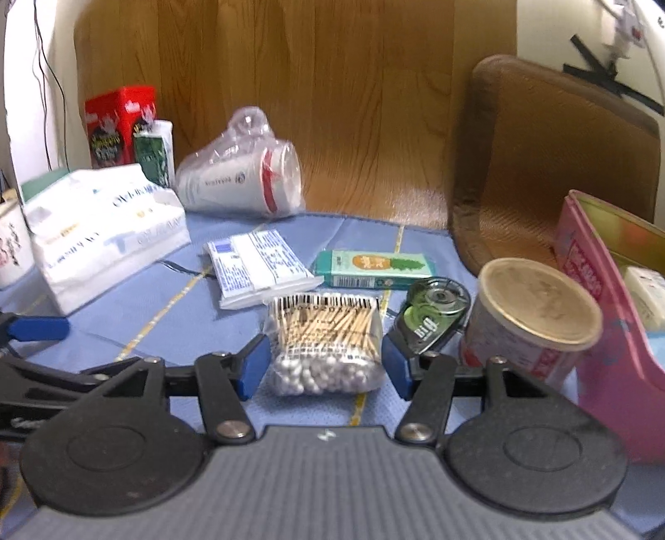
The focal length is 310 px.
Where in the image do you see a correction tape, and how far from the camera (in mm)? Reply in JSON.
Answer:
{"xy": [437, 316], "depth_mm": 190}

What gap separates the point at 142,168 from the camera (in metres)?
0.33

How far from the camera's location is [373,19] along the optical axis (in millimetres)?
286

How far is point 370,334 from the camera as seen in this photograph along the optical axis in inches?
6.59

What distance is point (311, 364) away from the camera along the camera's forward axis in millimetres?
149

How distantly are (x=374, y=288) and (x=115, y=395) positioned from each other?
0.20 m

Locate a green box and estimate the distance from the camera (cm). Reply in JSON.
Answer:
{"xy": [374, 268], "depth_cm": 24.4}

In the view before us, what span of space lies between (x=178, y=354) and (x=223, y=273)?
0.07 meters

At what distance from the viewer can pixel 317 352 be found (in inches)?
5.96

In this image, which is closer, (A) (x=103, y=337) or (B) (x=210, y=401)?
(B) (x=210, y=401)

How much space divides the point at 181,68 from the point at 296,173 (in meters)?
0.27

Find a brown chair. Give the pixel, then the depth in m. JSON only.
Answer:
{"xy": [540, 166], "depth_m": 0.296}

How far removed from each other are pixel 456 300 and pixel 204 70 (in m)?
0.44

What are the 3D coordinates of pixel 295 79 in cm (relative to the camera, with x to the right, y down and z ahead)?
(-3.9, -24.6, 35.2)

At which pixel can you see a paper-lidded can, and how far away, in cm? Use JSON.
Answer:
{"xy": [532, 320], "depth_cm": 12.8}

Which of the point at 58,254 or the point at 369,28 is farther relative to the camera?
the point at 369,28

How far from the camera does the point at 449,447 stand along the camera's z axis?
49 millimetres

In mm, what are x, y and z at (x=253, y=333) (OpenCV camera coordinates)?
(-46, 43, 193)

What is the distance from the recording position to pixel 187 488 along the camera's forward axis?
3.8 centimetres

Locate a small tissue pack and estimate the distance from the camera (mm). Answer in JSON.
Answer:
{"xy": [258, 266], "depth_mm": 235}

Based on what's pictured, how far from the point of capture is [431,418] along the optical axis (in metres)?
0.06

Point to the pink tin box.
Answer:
(607, 334)

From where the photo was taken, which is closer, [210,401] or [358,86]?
[210,401]
